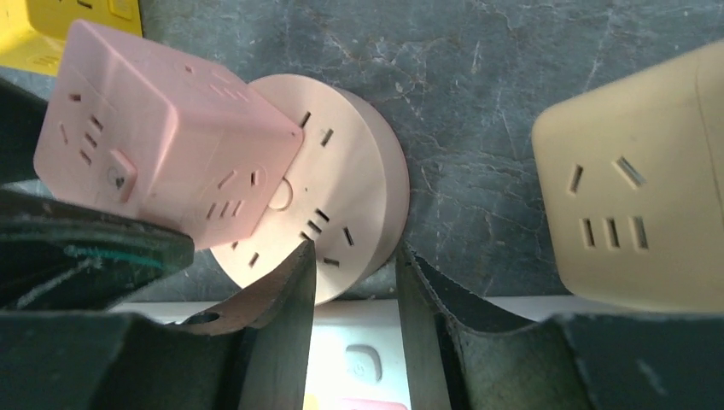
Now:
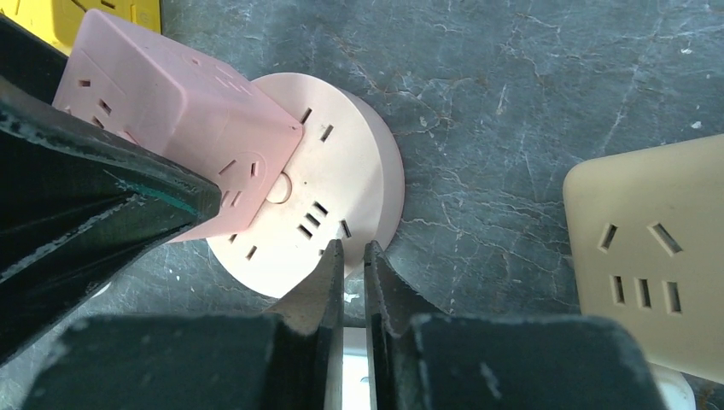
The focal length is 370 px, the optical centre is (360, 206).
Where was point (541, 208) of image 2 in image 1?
[521, 166]
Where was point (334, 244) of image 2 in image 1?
moved
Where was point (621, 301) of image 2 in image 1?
[592, 245]
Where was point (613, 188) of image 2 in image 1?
[577, 127]
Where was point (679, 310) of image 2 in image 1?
[645, 245]
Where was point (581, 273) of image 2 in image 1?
[553, 221]
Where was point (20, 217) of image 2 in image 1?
moved
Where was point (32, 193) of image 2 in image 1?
moved
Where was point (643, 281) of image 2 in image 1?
[610, 220]
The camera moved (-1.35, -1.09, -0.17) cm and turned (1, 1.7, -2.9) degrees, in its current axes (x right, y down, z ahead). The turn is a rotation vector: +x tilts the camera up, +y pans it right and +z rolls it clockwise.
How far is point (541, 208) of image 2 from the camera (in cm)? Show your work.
In image 1: (521, 166)
Lens distortion: small
Corrected for the turn = (521, 166) rotated by (-1, -1.7, 2.9) degrees = (509, 181)
Shift in x = 509 - 541 = -32 px
Pixels from centre = 509 - 360 = 149 px
Depth = (focal length * move right - pixels from centre * move ahead) / shift = (370 * (-1.35) - 149 * (-0.17)) / (-32) = (-499.5 - (-25.33)) / (-32) = -474.17 / (-32) = 14.8 cm
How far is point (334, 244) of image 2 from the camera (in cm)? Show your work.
In image 1: it moved, so can't triangulate
Depth by eye: about 13.7 cm
